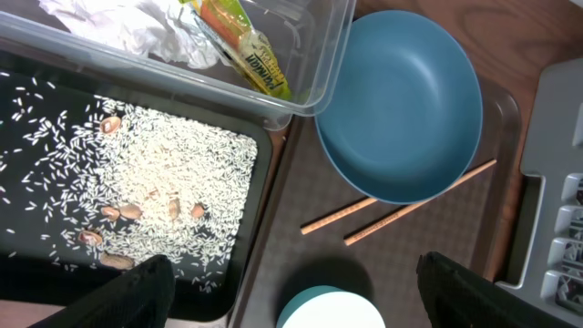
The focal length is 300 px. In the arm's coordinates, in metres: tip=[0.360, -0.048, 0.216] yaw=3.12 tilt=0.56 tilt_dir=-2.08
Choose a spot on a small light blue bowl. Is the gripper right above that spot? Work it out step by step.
Small light blue bowl: pixel (399, 121)
Going straight down, the gripper lands at: (232, 202)
Error right in the image ≈ 0.195 m
Error up in the image ≈ 0.095 m
Image right, in the arm's axes = (cos(yaw), sin(yaw)) = (cos(3.12), sin(3.12)) = (-1.000, 0.022)
Image up, in the arm's axes = (-sin(yaw), cos(yaw)) = (-0.022, -1.000)
Move = error right × image right + error up × image up = 0.195 × (-1.000, 0.022) + 0.095 × (-0.022, -1.000) = (-0.197, -0.091) m
New position = tip + move = (0.360, -0.048) + (-0.197, -0.091) = (0.163, -0.139) m
Distance to move = √((-0.197)² + (-0.091)²) = 0.217 m
Lined up (within 0.02 m)? 0.217 ≥ 0.02, so no
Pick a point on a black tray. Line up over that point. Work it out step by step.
Black tray: pixel (37, 282)
Going straight down, the gripper lands at: (232, 202)
Error right in the image ≈ -0.168 m
Error up in the image ≈ -0.069 m
Image right, in the arm's axes = (cos(yaw), sin(yaw)) = (cos(3.12), sin(3.12)) = (-1.000, 0.022)
Image up, in the arm's axes = (-sin(yaw), cos(yaw)) = (-0.022, -1.000)
Move = error right × image right + error up × image up = -0.168 × (-1.000, 0.022) + (-0.069) × (-0.022, -1.000) = (0.170, 0.065) m
New position = tip + move = (0.360, -0.048) + (0.170, 0.065) = (0.530, 0.017) m
Distance to move = √(0.170² + 0.065²) = 0.182 m
Lined up before moving (within 0.02 m)? 0.182 ≥ 0.02, so no
